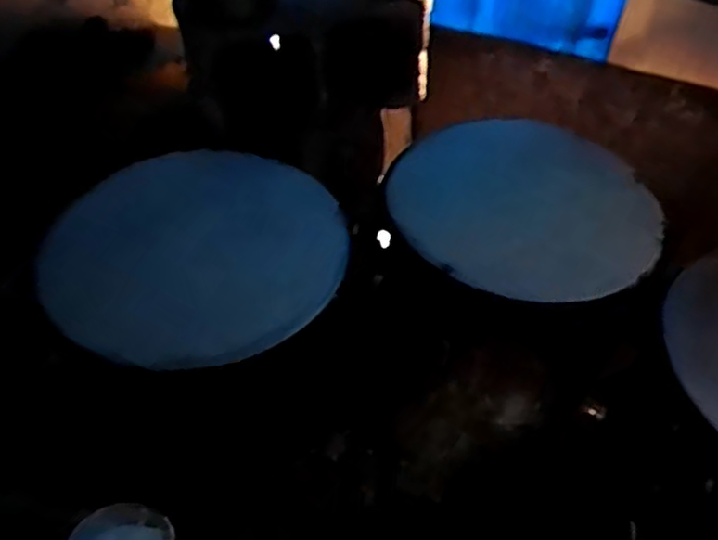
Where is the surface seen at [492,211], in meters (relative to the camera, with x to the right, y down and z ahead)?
(0.175, -0.077, 0.873)

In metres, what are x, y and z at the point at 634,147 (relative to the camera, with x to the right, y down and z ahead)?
(0.485, -0.216, 1.164)

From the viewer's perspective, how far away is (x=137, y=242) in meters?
0.869

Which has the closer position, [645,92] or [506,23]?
[645,92]

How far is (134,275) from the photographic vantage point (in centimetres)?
86.8

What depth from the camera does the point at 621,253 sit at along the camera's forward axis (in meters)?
0.842

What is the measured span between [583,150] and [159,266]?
64.1cm

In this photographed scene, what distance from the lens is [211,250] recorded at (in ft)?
2.916

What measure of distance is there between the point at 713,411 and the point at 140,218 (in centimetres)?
72.3

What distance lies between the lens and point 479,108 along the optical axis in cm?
128.9

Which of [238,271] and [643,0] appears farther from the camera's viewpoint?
[643,0]

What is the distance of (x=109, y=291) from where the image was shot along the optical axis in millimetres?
862

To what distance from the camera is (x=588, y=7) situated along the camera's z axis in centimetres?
111.2

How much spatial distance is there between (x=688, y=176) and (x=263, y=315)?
778 millimetres

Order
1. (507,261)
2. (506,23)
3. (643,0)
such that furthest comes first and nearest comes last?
1. (506,23)
2. (643,0)
3. (507,261)

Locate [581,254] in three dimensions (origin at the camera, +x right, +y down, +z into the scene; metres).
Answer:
(0.280, -0.019, 0.835)

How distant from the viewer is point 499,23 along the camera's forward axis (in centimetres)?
124.6

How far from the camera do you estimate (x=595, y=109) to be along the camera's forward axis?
3.797ft

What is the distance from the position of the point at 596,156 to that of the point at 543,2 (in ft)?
1.124

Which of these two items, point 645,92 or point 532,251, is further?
point 645,92

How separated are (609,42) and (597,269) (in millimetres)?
499

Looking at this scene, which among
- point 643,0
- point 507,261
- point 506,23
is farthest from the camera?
point 506,23

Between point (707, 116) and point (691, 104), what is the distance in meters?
0.033
